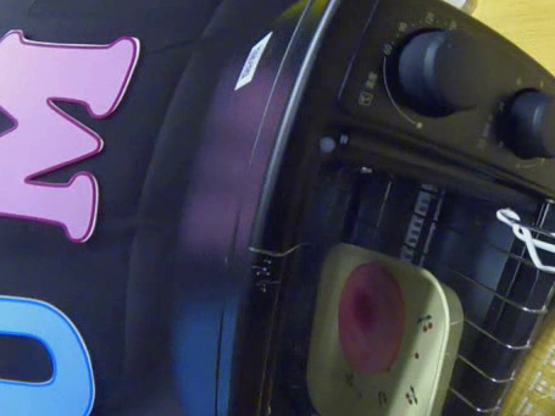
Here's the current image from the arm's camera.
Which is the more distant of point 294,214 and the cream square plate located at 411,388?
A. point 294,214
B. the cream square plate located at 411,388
B
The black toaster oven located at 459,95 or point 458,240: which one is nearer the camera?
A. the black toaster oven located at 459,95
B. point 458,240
A
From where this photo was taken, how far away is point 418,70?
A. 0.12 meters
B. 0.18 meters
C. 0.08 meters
A
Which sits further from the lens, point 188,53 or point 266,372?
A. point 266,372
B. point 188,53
B
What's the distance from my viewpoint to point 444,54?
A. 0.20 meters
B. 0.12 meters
B
